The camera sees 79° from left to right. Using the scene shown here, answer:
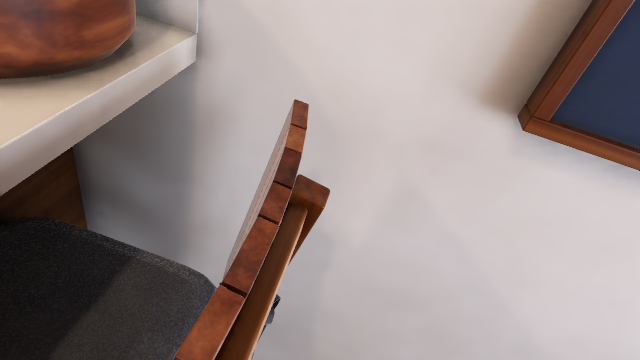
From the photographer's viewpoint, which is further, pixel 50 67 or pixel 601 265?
pixel 601 265

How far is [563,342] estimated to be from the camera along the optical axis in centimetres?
70.3

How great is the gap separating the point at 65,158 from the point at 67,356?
36.6 cm

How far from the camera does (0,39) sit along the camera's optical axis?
314 mm

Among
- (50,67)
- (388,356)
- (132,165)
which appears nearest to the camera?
(50,67)

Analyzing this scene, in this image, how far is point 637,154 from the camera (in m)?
0.44

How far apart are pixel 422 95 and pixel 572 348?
56.5cm

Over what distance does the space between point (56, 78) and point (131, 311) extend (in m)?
0.30

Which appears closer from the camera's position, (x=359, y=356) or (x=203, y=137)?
(x=203, y=137)

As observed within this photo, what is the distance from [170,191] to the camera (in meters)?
0.71

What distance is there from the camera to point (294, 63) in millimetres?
516

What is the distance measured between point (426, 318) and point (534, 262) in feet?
0.77

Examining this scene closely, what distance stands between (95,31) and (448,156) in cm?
44.0

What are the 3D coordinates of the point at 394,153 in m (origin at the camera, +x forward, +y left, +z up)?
(0.559, -0.107, 0.038)

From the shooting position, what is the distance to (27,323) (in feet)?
1.52

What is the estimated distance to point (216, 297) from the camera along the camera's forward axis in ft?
0.71

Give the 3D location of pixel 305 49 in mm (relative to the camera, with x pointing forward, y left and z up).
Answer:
(502, 19, 168)

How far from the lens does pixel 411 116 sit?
52.1 cm

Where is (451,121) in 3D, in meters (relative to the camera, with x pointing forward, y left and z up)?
(0.512, -0.172, 0.077)

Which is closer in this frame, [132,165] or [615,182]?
[615,182]

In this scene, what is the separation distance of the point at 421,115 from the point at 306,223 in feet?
0.70

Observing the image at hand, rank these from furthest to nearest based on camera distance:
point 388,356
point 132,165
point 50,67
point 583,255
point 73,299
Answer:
point 388,356
point 132,165
point 583,255
point 73,299
point 50,67

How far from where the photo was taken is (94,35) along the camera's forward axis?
36.8cm
